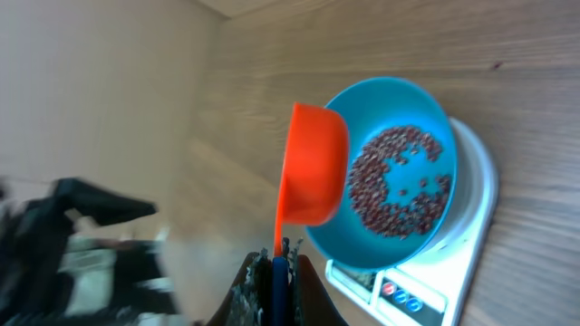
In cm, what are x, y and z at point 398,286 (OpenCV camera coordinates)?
(11.1, 12.5, 29.3)

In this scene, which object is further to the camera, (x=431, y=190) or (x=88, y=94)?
(x=88, y=94)

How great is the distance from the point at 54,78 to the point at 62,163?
0.749 ft

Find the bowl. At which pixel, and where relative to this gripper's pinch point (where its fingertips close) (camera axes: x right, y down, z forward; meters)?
(385, 91), offset (0.089, -0.099, 0.172)

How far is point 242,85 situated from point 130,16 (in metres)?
0.36

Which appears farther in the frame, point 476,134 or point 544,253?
point 476,134

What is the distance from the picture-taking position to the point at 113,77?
0.80 metres

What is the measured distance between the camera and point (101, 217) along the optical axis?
0.948 ft

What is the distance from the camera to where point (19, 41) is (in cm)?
67.3

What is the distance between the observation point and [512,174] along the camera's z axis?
251mm

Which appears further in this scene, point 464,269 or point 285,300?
point 464,269

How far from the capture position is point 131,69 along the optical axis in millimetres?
812

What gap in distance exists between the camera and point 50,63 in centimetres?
71.7

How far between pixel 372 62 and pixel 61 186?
0.39 meters

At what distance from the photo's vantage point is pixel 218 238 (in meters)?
0.67

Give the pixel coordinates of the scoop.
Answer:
[312,163]

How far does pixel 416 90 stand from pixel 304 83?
0.32 meters

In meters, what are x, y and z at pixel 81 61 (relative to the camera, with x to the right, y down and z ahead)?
(-0.528, -0.257, 0.745)

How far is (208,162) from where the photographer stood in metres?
0.80
